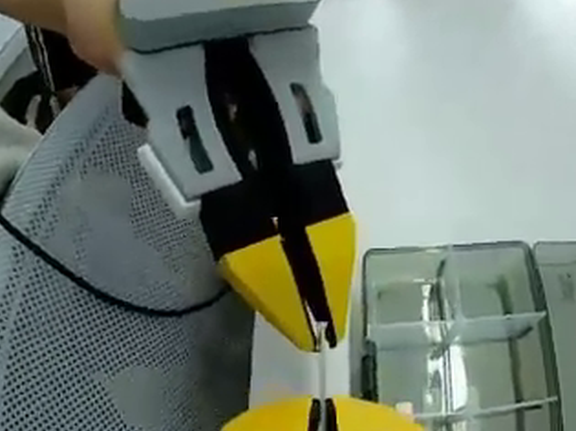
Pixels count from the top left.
Q: If I'm looking through this camera, how far away is the white tabletop at x=571, y=110? Roughly is fine.
A: 13 inches.
Q: How far off is the spot at x=441, y=117 from whoever took this picture? Roughly is fine.
A: 14 inches.
Q: Determine the distance from the spot at x=492, y=411 to the white tabletop at x=571, y=110. Roughly is fine.
A: 13 inches.
Q: i need the depth for the spot at x=461, y=220
Roughly is fine.
A: 12 inches.
Q: Find the distance between the spot at x=130, y=99 and the camera. Roughly is fine.
A: 5 inches.
Q: I'd like the distance from the camera to the spot at x=459, y=44. Roughly is fine.
A: 17 inches.
